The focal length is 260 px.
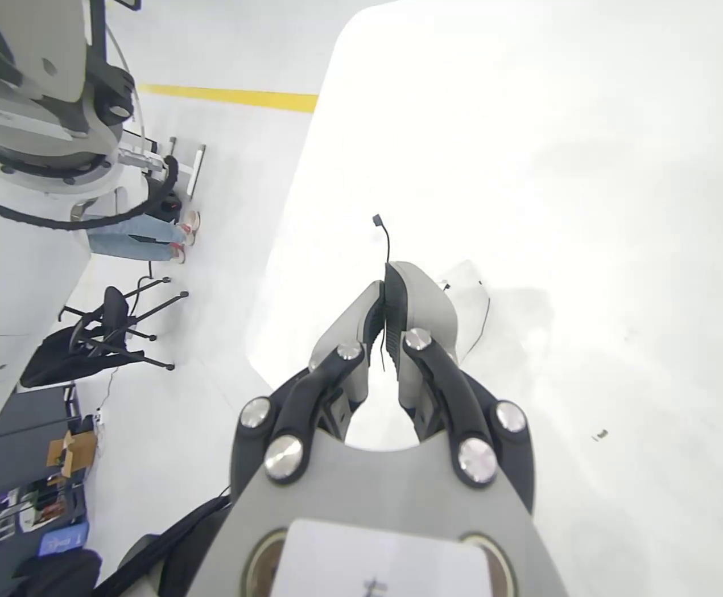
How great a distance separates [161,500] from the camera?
91.55 inches

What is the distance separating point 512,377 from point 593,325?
0.078m

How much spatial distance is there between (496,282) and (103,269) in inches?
170.48

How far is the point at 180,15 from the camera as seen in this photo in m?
2.553

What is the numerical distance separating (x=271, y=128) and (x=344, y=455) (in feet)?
6.746

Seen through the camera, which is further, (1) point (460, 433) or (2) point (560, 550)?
(2) point (560, 550)

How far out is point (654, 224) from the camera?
168 mm

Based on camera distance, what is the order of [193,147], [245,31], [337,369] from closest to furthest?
[337,369] < [245,31] < [193,147]

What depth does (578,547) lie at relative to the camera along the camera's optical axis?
19.9 centimetres

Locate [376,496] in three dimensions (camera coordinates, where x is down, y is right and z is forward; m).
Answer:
(0.042, 0.004, 0.058)

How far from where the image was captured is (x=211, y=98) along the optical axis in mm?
2101

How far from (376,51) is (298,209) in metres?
0.253

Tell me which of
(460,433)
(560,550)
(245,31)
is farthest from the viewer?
(245,31)

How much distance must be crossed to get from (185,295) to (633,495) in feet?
8.656

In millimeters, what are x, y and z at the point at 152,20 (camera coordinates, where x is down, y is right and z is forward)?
(-3349, -2506, 2979)

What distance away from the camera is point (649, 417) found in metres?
0.174

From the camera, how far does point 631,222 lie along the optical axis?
176 mm

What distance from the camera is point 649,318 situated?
17.2 centimetres

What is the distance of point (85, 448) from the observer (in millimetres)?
3326

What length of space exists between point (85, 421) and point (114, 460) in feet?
2.978

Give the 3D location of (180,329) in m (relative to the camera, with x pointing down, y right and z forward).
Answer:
(0.245, -1.506, 2.298)

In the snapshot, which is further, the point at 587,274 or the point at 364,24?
the point at 364,24
